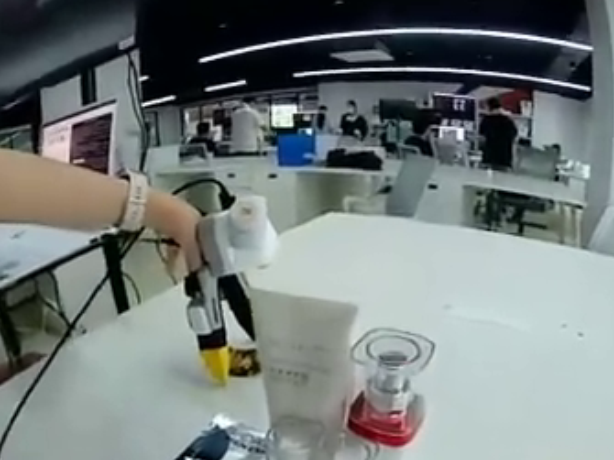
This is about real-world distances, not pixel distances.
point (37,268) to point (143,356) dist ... 235 millimetres
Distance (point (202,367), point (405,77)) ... 5523 millimetres
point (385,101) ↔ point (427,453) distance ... 5311 millimetres
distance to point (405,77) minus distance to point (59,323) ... 3369 millimetres
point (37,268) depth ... 499 millimetres
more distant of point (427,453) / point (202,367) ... point (202,367)
